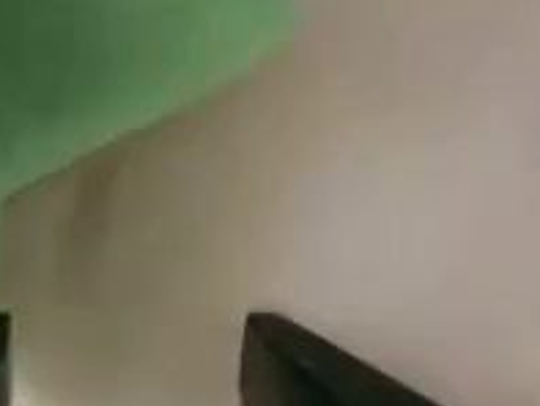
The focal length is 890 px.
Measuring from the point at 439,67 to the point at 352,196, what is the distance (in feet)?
0.077

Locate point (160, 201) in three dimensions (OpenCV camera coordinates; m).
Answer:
(-0.019, 0.000, 0.152)

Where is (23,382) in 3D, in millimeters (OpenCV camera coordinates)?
(-43, 32, 153)

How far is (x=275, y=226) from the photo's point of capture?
148 mm

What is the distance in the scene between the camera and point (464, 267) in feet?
0.469

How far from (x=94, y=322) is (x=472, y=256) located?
61 millimetres

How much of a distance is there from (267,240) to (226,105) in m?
0.024

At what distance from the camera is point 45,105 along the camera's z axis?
5.85 inches

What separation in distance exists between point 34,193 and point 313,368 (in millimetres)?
86

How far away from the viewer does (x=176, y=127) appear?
153 mm

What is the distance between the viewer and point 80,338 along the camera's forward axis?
0.497ft

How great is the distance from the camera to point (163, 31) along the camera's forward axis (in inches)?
5.95

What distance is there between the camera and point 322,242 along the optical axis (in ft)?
0.481

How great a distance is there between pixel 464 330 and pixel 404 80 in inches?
1.53

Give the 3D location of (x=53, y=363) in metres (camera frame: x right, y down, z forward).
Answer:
(-0.038, 0.028, 0.152)

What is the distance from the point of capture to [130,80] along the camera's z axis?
5.92 inches

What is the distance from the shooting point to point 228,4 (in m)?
0.152
